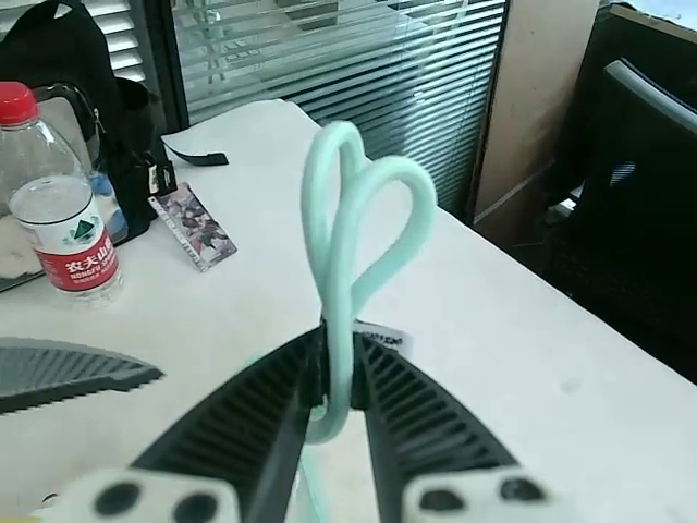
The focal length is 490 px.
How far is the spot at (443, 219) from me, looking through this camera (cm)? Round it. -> 62
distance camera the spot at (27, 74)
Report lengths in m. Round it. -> 0.44
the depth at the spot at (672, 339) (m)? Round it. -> 0.68
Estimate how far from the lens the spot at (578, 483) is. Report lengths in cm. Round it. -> 40
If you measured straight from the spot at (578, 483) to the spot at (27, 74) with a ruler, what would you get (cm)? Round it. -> 59
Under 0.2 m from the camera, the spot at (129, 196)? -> no
